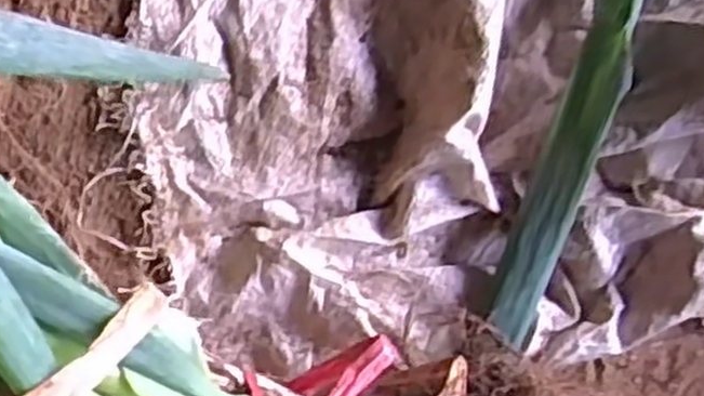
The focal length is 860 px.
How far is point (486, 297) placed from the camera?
0.573m

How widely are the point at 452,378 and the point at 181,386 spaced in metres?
0.182

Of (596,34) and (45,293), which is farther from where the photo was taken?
(596,34)

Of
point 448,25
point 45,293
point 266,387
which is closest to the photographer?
point 45,293

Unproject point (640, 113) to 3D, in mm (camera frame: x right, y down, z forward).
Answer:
(175, -50, 592)

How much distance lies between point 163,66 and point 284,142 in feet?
0.355

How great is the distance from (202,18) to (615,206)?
11.18 inches

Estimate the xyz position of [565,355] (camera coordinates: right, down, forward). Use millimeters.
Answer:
(131, 101, 572)

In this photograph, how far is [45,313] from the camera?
0.353m

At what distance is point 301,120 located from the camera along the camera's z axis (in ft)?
1.819

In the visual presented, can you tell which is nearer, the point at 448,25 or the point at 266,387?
the point at 266,387

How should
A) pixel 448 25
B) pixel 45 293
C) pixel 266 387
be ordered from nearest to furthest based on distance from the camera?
pixel 45 293, pixel 266 387, pixel 448 25

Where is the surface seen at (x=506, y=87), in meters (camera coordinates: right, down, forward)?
(0.096, -0.070, 0.602)

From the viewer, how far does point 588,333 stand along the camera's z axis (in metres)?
0.578

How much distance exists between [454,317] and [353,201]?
9.7 cm

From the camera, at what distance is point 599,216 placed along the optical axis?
1.898ft

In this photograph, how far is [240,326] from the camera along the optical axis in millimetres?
536

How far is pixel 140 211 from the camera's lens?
52.4 cm

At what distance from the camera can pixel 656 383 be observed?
0.628 metres

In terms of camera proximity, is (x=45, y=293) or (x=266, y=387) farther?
(x=266, y=387)

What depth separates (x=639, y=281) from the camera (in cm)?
58.8

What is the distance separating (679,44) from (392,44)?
17.4cm

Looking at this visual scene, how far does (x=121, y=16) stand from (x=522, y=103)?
0.867 feet
